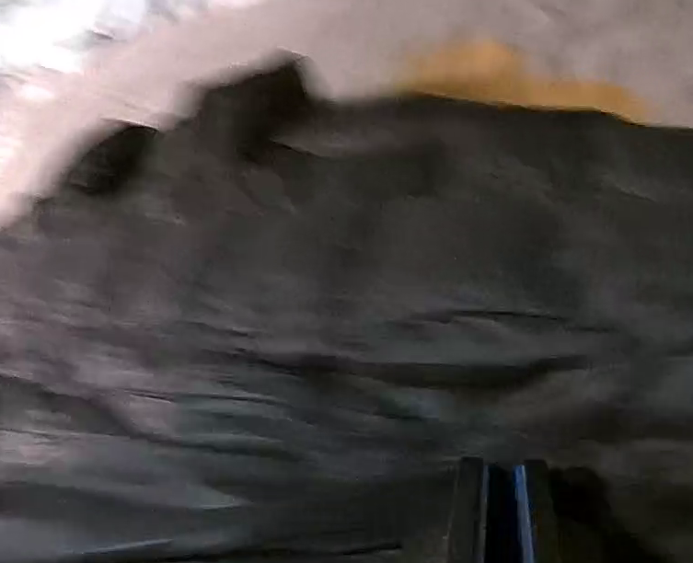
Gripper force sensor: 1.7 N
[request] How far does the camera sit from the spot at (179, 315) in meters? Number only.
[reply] 0.172
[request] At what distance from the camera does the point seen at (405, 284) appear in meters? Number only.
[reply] 0.141
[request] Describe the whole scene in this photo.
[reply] A dark, wrinkled piece of material that looks like fabric or plastic fills most of the view, lying on a pale surface. A blurry yellow-orange patch shows behind it, and the top left corner is very bright. Two dark gripper fingers with blue inner edges reach in from the bottom.
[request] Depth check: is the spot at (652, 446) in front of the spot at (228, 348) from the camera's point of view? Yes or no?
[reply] yes
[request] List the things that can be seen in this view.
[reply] Dark wrinkled material, pale surface, yellow-orange patch, gripper fingers
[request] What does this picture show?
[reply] It shows a blurry close view of dark, creased material on a pale surface, with a gripper's fingers at the bottom edge.
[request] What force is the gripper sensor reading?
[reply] The gripper force sensor reads 1.7 N.
